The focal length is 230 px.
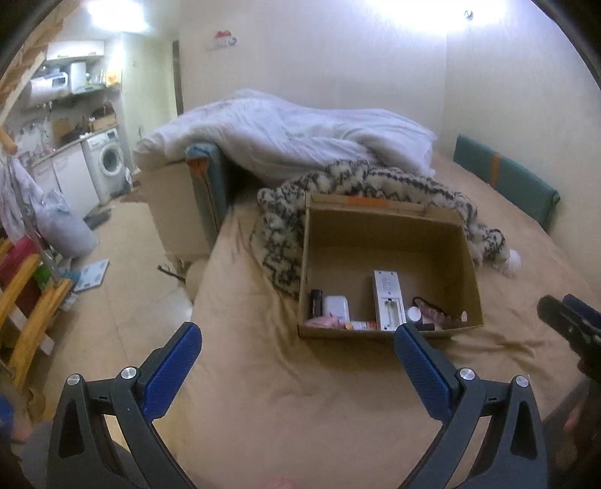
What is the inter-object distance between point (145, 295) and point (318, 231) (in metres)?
1.060

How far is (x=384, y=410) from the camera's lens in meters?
0.257

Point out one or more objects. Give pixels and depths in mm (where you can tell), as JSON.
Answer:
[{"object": "small black stick", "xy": [316, 301], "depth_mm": 375}, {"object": "small white bottle", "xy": [360, 325]}, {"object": "white charger case", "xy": [335, 307], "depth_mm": 367}, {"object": "open cardboard box", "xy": [383, 233], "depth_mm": 414}, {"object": "white remote", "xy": [388, 299], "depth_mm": 357}, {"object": "white duvet", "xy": [301, 139], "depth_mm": 618}]

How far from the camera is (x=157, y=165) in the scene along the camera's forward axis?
0.655 metres

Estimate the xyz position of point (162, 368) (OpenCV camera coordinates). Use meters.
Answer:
(-0.052, 0.044, 0.068)

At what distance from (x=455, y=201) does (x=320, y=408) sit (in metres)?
0.589

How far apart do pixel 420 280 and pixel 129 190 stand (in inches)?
112.92

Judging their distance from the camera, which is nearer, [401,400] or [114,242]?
[401,400]

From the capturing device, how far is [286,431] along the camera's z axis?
231 mm

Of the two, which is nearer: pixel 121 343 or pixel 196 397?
pixel 196 397

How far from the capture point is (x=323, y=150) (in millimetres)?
611

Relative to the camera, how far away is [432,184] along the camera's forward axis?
0.547 meters

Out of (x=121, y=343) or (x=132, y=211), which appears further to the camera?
(x=132, y=211)

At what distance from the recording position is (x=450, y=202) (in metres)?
0.524

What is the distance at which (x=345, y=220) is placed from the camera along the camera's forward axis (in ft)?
1.311

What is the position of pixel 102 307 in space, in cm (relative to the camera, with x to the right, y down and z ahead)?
(-107.7, 30.0, 90.5)

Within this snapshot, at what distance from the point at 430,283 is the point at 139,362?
3.593 feet

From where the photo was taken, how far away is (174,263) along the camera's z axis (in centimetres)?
105.8
